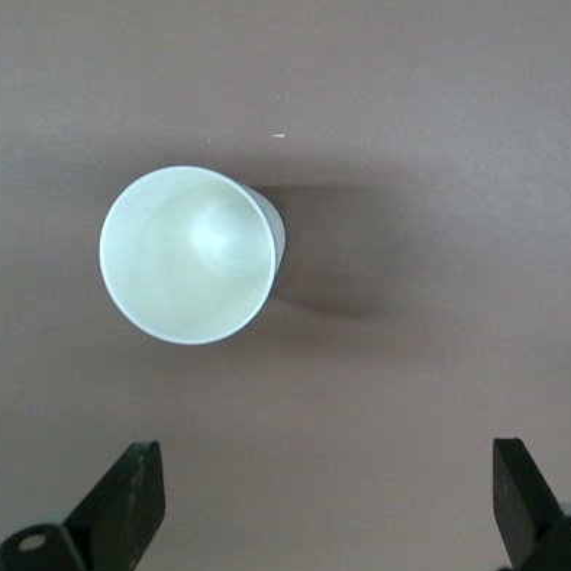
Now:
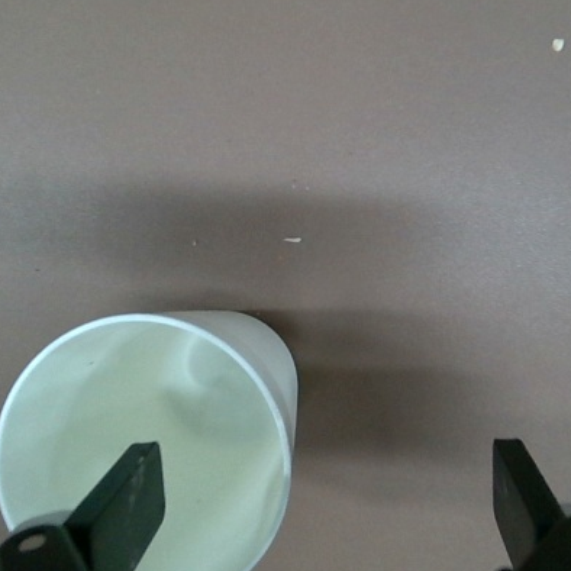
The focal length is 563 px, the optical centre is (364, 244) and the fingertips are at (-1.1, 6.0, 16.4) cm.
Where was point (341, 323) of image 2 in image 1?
[316, 196]
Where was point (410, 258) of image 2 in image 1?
[362, 146]
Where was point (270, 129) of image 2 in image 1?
[259, 56]
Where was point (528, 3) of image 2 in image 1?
out of view
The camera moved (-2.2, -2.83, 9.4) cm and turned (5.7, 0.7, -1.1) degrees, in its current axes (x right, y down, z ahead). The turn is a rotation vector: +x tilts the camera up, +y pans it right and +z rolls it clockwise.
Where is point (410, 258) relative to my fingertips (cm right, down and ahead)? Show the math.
Same point in image 1: (362, 146)
Lens distortion: small
Without the rotation = (362, 146) rotated by (-5.7, -0.7, 1.1) degrees = (357, 203)
Shift in y = 203 - 258 = -55 px
Pixels from centre = 203 - 244 = -41 px
Depth = (focal length · move down - pixels from centre · move ahead) / shift = (563 · (-2.83) - (-41) · 9.4) / (-55) = (-1593.29 - (-385.4)) / (-55) = -1207.89 / (-55) = 22.0 cm
Right of the camera = (x - centre x) · depth / focal length = (410 - 364) · 22.0 / 563 = 1.8 cm
Down from the camera = (y - centre y) · depth / focal length = (258 - 244) · 22.0 / 563 = 0.5 cm
Offset = (right, down, depth) - fingertips = (1.8, 0.5, 22.0) - (-1.1, 6.0, 16.4) = (2.9, -5.5, 5.6) cm
Between the fingers? no
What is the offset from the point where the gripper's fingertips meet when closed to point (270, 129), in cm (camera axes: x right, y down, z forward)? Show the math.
Same point in image 1: (259, 56)
Lens distortion: small, but the point shifts too little to triangulate reliably
Depth ≈ 22.0 cm
Right of the camera = (x - centre x) · depth / focal length = (270 - 364) · 22.0 / 563 = -3.7 cm
Down from the camera = (y - centre y) · depth / focal length = (129 - 244) · 22.0 / 563 = -4.5 cm
Offset = (right, down, depth) - fingertips = (-3.7, -4.5, 22.0) - (-1.1, 6.0, 16.4) = (-2.6, -10.5, 5.6) cm
Between the fingers? no
